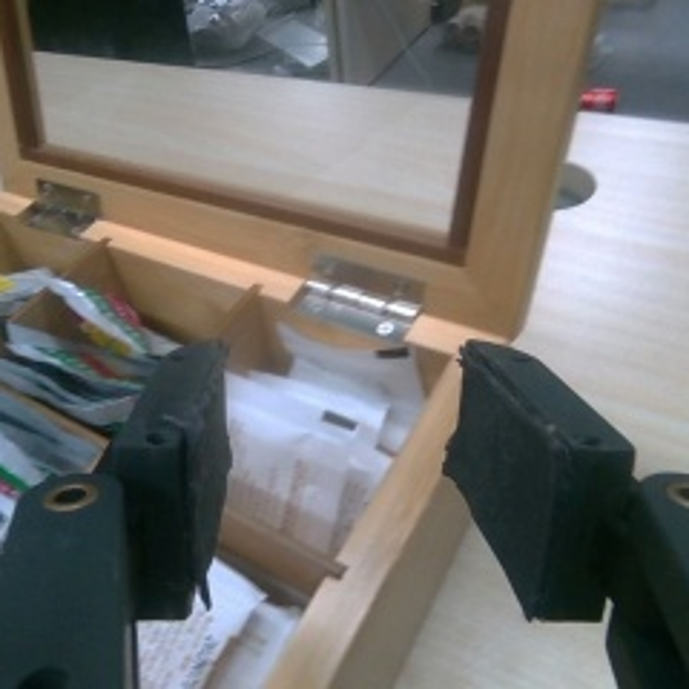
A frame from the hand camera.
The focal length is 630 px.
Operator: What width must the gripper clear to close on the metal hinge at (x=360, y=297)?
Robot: It measures about 1.9 centimetres.
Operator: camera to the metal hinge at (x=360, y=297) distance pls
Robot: Roughly 19.3 centimetres from the viewpoint.
